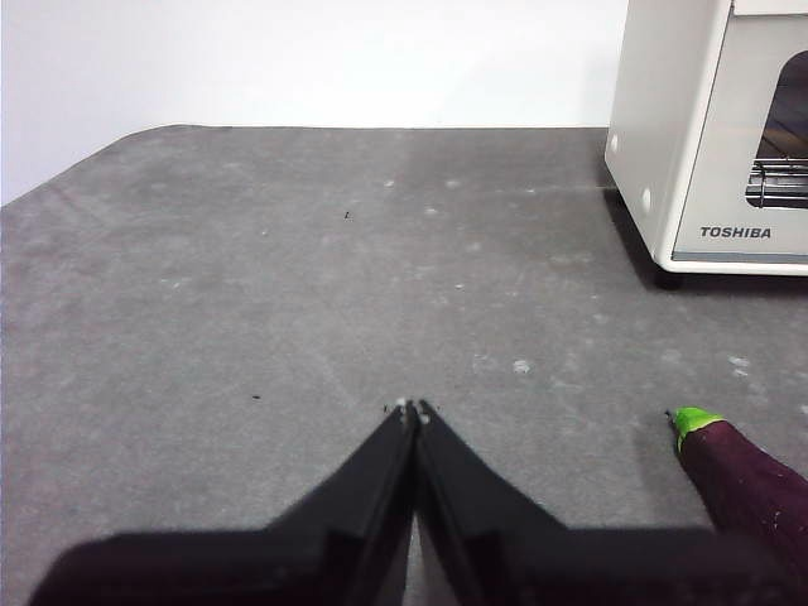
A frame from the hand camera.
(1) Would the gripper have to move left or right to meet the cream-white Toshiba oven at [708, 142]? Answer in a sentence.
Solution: Compared with the jaws, the cream-white Toshiba oven at [708, 142] is off to the right.
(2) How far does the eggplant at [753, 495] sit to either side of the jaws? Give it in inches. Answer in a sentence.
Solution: Measured sideways from the fingers, the position of the eggplant at [753, 495] is 5.2 inches to the right.
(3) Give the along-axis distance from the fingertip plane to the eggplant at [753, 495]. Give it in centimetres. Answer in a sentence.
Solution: In the pointing direction, the distance still to close between the jaws and the eggplant at [753, 495] is 7.9 centimetres.
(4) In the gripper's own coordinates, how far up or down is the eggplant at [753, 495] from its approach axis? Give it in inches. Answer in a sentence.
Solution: For the arm to point straight at the eggplant at [753, 495], its up/down shift in the gripper's own frame is 3.1 inches down.
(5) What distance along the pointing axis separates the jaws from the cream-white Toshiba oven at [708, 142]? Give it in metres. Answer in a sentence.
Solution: The remaining forward travel before the fingers are even with the cream-white Toshiba oven at [708, 142] is 0.231 metres.
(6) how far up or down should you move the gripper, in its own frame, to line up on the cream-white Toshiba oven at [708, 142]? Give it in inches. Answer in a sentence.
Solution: For the arm to point straight at the cream-white Toshiba oven at [708, 142], its up/down shift in the end effector's frame is 1.7 inches up.
